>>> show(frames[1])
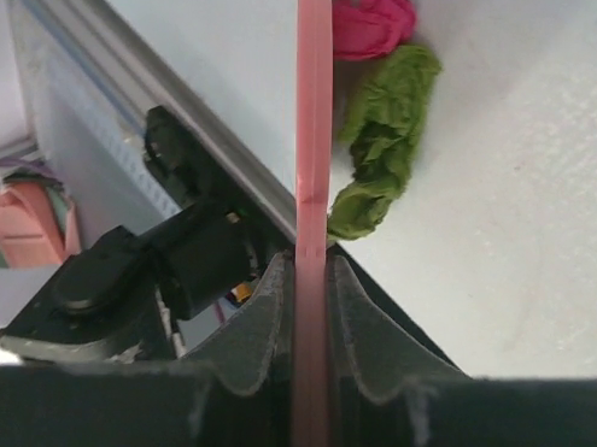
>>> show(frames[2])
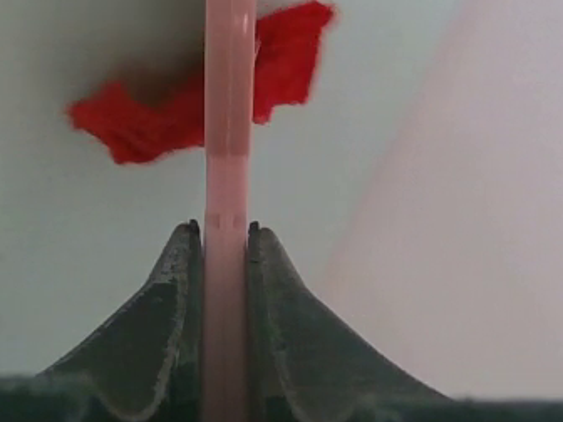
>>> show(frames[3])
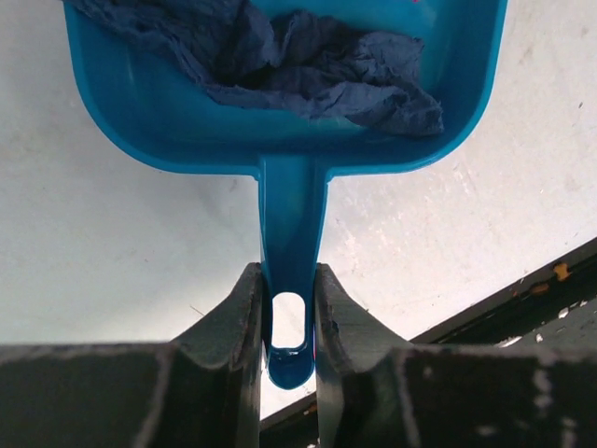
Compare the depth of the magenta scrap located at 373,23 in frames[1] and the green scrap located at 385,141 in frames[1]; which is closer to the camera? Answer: The magenta scrap
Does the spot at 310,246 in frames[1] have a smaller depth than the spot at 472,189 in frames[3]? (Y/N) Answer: Y
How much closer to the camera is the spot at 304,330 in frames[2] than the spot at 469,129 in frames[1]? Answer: 0.109 metres
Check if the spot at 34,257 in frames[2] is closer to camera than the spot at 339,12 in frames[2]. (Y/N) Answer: Y
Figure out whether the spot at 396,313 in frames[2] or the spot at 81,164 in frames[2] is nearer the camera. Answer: The spot at 81,164 in frames[2]
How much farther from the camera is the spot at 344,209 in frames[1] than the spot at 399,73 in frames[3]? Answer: 0.116 metres
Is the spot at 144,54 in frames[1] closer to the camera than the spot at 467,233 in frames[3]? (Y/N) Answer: N
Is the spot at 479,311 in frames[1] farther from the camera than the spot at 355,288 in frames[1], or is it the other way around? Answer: The spot at 479,311 in frames[1]
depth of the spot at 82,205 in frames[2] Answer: Approximately 0.251 metres
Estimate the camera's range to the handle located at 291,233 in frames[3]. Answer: Approximately 0.123 metres
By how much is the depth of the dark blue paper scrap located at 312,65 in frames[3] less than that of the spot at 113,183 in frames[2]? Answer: 0.140 metres
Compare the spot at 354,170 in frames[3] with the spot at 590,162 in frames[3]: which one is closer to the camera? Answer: The spot at 354,170 in frames[3]
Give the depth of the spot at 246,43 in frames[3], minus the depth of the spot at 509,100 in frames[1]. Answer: -0.067 metres
